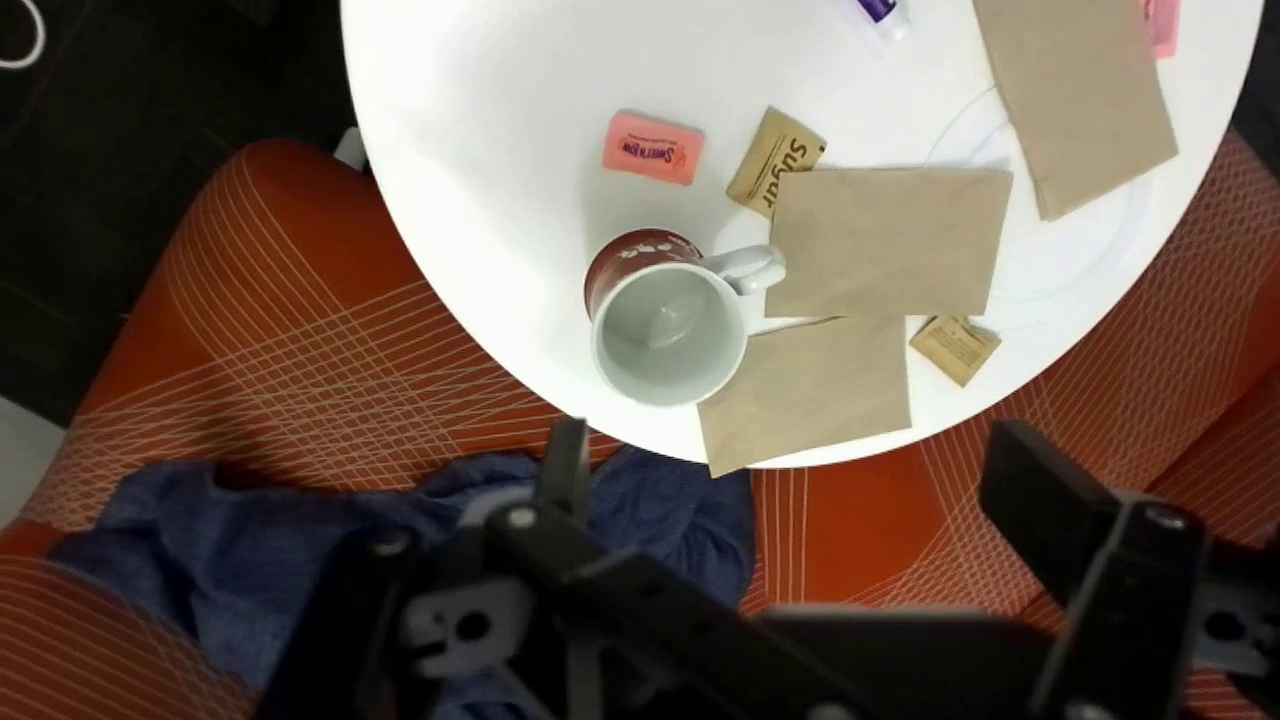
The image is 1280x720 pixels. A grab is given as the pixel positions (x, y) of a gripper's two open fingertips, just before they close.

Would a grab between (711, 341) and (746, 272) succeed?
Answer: No

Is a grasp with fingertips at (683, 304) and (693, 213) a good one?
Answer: Yes

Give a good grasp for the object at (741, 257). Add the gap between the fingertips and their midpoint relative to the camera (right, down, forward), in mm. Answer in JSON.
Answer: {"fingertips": [[690, 309], [766, 305]], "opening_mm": 50, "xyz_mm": [53, -35, 469]}

